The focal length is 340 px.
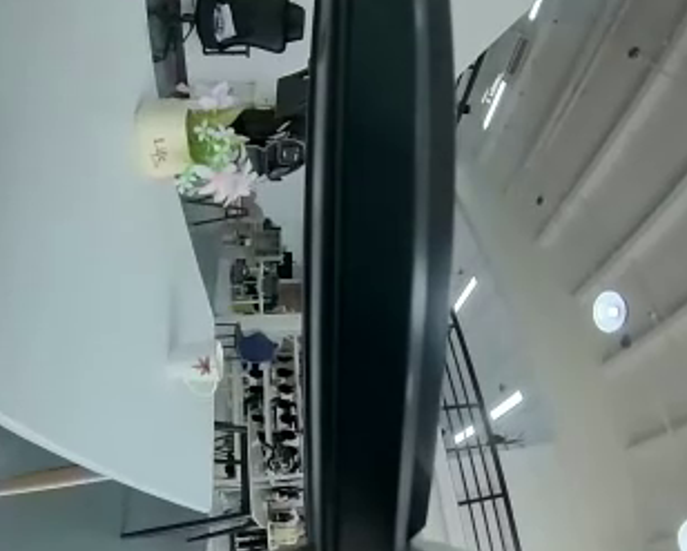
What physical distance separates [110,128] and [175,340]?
1.343 ft

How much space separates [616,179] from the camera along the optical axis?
4.540 meters

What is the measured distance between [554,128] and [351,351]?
23.401 ft

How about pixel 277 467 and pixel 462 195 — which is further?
pixel 462 195

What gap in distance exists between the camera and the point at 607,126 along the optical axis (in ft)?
14.967

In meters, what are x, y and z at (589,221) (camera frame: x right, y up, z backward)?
(4.026, 1.095, -5.012)

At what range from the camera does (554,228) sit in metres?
5.585

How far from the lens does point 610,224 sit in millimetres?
4658

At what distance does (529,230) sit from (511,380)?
9.405 ft

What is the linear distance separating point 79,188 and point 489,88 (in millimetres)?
7844

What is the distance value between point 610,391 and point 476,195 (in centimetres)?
462.7

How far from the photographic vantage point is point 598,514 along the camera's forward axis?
313.6 cm

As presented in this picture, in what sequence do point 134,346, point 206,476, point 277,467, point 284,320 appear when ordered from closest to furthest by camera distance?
point 134,346, point 206,476, point 277,467, point 284,320

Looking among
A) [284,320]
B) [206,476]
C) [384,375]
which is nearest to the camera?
[384,375]

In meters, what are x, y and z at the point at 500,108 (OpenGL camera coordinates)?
(3.111, 3.543, -6.552)

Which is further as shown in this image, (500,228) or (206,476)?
(500,228)

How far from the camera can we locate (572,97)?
5.055 m

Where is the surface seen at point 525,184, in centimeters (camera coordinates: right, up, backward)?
(346.3, 191.2, -625.5)

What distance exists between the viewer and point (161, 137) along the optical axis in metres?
0.470

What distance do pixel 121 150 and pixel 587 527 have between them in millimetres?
5666

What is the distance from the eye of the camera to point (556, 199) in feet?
18.189

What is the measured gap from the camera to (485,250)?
20.705 feet

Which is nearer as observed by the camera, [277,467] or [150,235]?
[150,235]
